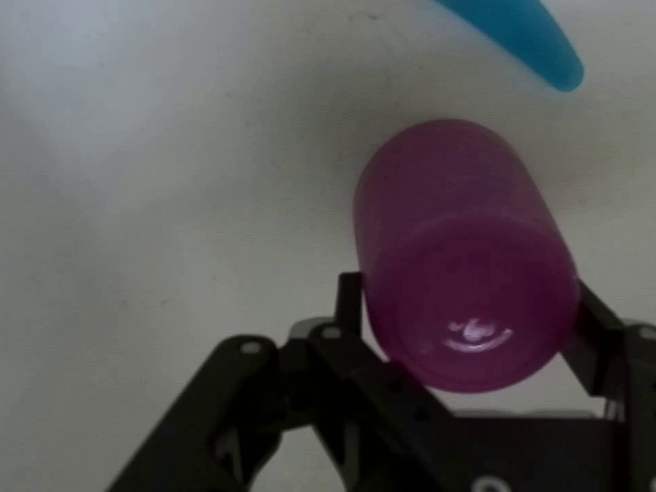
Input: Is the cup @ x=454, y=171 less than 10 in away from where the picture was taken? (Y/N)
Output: Y
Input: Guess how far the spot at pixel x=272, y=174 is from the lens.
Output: 21.7 cm
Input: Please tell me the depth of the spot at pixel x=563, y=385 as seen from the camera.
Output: 24.6 cm
